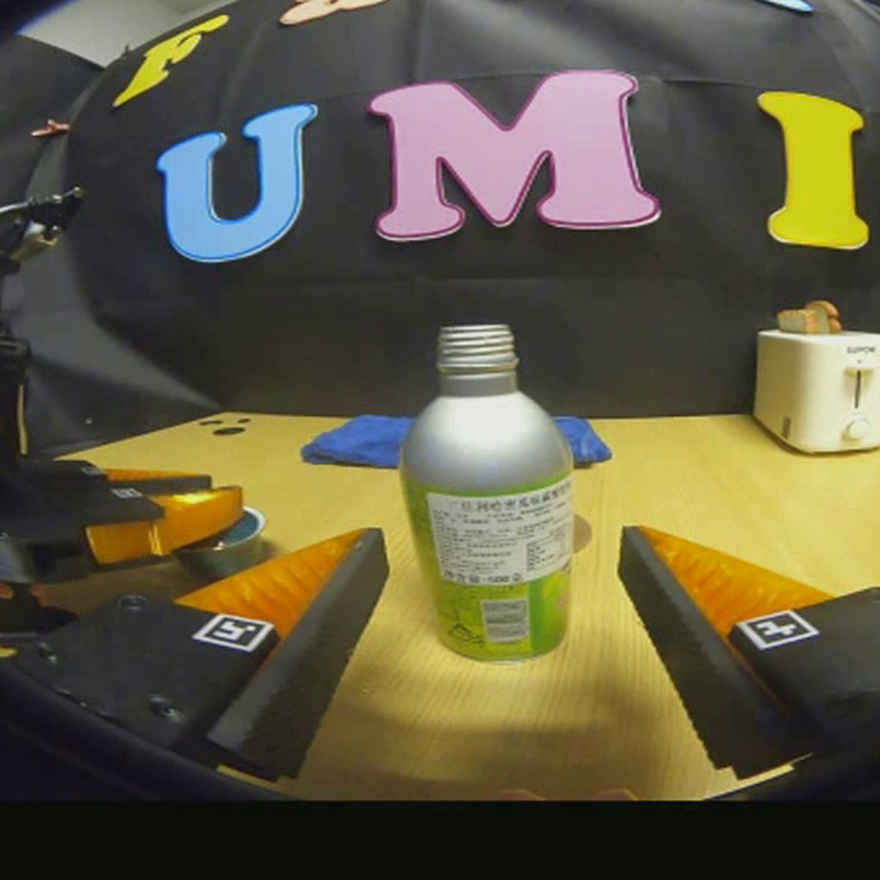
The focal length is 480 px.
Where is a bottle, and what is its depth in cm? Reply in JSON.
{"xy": [489, 489], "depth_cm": 16.8}
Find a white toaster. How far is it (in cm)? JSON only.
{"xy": [825, 373], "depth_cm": 41.2}
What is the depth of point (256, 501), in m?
0.425
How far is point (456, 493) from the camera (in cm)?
17.1
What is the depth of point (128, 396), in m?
0.706
